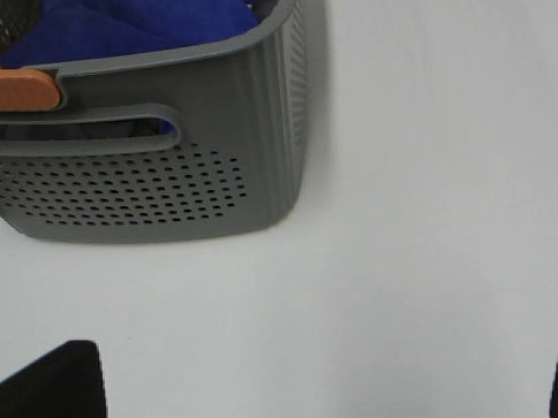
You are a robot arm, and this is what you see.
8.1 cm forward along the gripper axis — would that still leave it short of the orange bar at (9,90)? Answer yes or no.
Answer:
yes
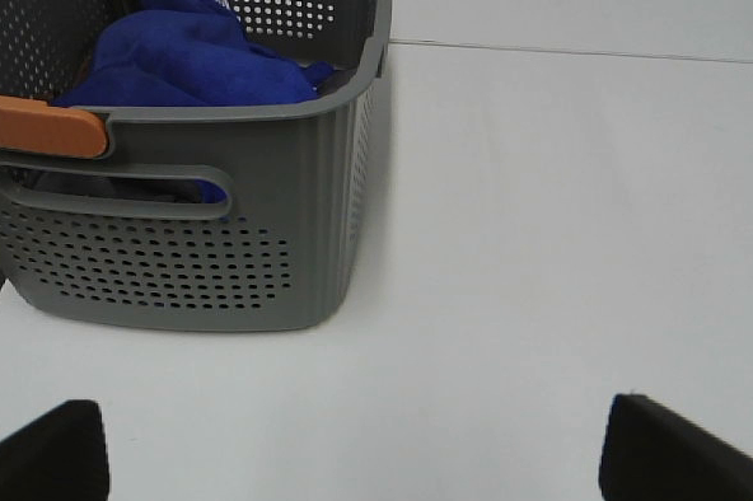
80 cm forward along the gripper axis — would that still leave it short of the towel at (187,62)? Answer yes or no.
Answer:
no
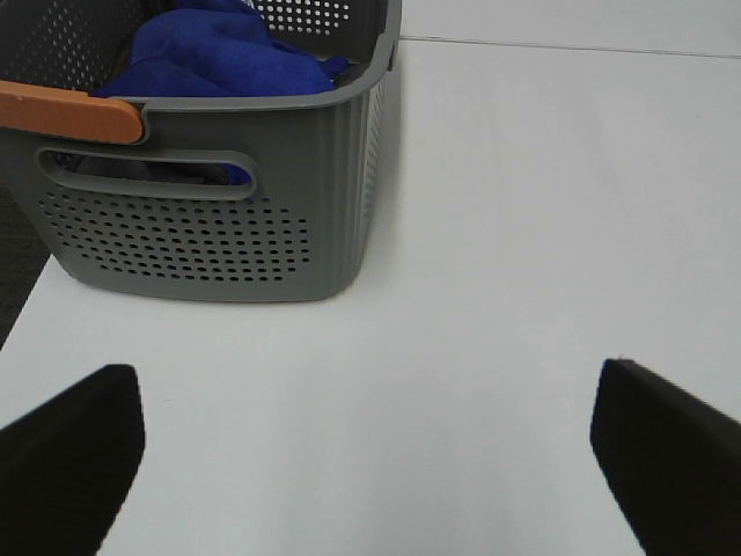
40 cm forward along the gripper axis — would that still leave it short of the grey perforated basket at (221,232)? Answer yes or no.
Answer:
no
